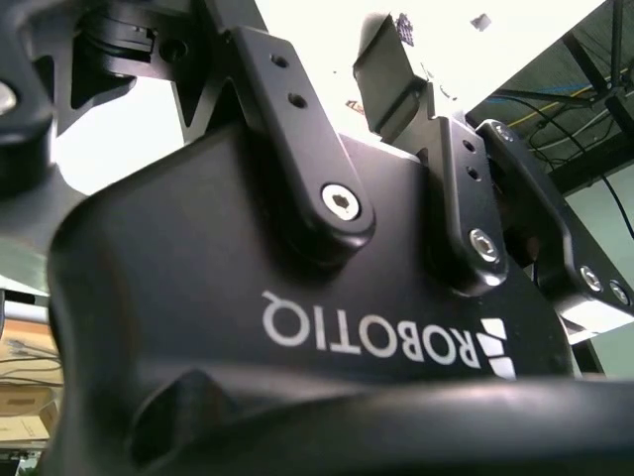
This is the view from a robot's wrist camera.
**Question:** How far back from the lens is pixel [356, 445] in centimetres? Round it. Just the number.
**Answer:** 5

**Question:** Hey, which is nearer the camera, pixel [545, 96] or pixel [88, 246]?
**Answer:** pixel [88, 246]

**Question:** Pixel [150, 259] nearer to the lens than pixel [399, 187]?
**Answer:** yes

